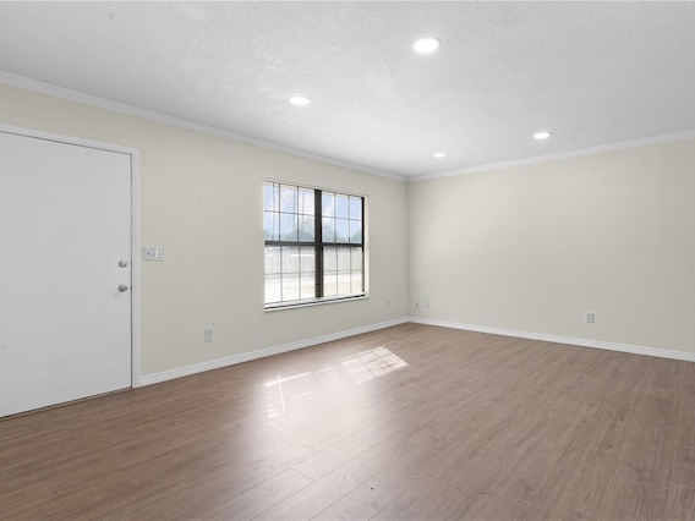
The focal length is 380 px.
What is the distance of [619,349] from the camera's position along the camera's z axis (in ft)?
15.1

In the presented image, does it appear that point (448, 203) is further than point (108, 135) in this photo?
Yes

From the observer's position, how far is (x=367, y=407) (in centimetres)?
302

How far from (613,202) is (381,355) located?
11.3 feet

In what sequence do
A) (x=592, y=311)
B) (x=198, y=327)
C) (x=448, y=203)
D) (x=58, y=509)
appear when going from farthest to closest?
(x=448, y=203) → (x=592, y=311) → (x=198, y=327) → (x=58, y=509)

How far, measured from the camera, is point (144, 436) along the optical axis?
8.63 feet

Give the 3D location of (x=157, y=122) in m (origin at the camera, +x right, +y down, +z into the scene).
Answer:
(-1.81, -1.31, 3.72)

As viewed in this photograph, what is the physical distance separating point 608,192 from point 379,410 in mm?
3993

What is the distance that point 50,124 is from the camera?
3152 millimetres

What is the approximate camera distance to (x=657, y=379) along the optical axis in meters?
3.55

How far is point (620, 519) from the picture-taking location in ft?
5.58

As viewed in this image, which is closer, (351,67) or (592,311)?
(351,67)

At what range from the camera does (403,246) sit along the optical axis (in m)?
6.65

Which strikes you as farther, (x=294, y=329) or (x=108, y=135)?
(x=294, y=329)

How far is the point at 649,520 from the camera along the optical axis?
169cm

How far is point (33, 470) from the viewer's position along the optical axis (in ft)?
7.36

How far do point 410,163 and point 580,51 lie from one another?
3200 millimetres

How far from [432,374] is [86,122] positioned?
12.7 ft

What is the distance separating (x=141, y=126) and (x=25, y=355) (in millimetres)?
2132

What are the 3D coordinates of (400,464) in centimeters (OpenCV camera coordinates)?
(31, 118, 220)

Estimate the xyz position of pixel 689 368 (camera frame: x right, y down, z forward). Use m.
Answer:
(3.57, 1.13, 3.87)

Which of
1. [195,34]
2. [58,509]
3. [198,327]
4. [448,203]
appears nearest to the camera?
[58,509]

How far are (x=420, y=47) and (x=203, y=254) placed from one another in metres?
2.86
